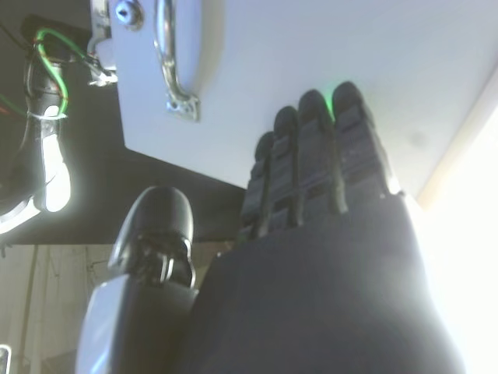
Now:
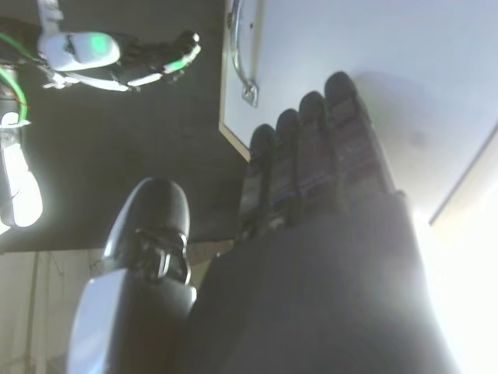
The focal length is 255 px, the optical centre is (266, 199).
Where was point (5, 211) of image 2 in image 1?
[39, 195]
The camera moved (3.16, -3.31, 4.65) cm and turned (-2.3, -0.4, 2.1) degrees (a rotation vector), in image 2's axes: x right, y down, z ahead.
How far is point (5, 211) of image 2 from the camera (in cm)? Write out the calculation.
Same point in image 1: (39, 195)
Lens distortion: too large to triangulate
Depth by eye ≈ 45.8 cm
